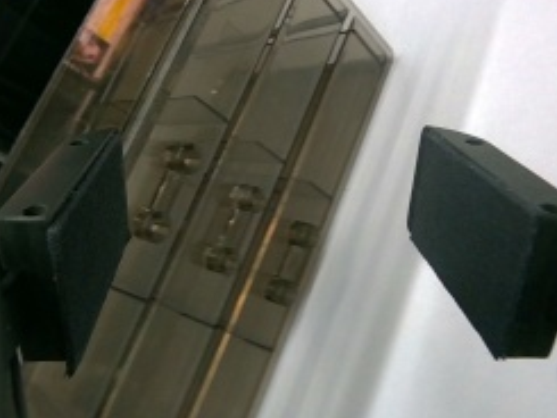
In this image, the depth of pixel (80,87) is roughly 25.0 centimeters.
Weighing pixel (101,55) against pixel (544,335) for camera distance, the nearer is pixel (544,335).
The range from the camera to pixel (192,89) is 17.0 centimeters.
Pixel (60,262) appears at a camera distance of 7.1 centimeters.
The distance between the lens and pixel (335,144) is 22.4 centimeters.
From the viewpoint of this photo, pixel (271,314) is 20.8 centimeters away.
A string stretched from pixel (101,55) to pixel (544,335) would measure 23.6 centimeters.
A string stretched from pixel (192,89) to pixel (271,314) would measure 9.8 centimeters.
